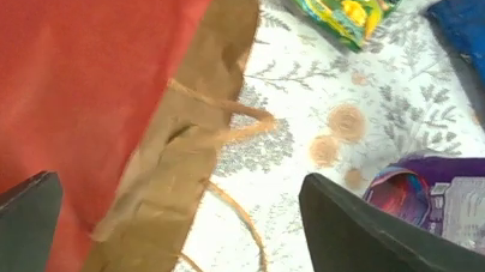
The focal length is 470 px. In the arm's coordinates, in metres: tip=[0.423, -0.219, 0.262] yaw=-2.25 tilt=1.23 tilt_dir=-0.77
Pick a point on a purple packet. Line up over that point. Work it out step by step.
Purple packet: pixel (457, 199)
Going straight down, the gripper lands at: (115, 245)
Offset right in the image ≈ 0.275 m
Offset up in the image ≈ 0.035 m
Image right, in the arm's axes = (cos(yaw), sin(yaw)) = (cos(-2.25), sin(-2.25)) = (-0.628, -0.778)
Image up, in the arm's axes = (-sin(yaw), cos(yaw)) = (0.778, -0.628)
Move = offset right × image right + offset up × image up = 0.275 × (-0.628, -0.778) + 0.035 × (0.778, -0.628) = (-0.145, -0.236) m
New position = tip + move = (0.423, -0.219) + (-0.145, -0.236) = (0.278, -0.455) m
Distance to move = √((-0.145)² + (-0.236)²) = 0.277 m
Lined up already (within 0.02 m)? 0.277 ≥ 0.02, so no
